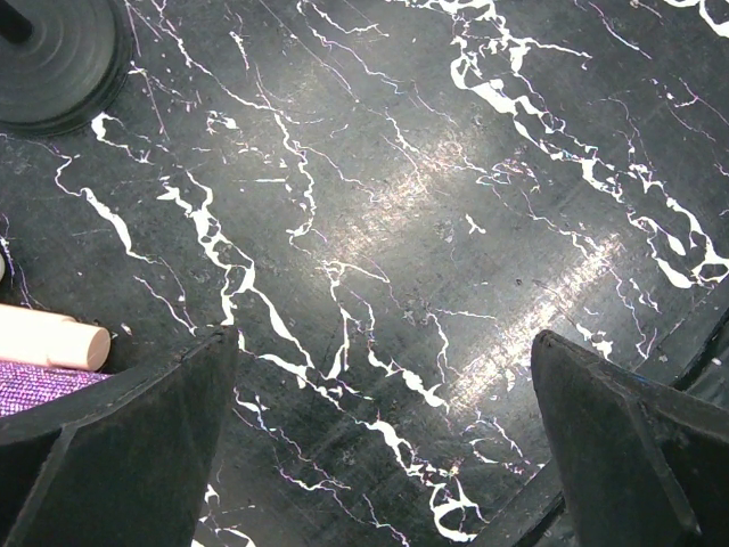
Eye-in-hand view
sensor-to-point 501,398 distance (centimeters): 29.0
point 515,462 depth estimate (centimeters): 28.6
point 259,184 camera range (centimeters): 30.7
point 627,331 distance from viewpoint (centimeters): 29.1
point 648,174 z-depth (centimeters): 30.0
point 116,271 distance from viewpoint (centimeters): 30.5
depth of point 433,158 (centimeters): 30.5
